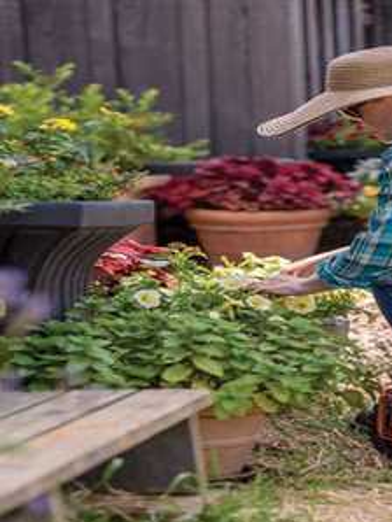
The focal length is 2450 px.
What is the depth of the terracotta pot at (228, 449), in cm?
568.0
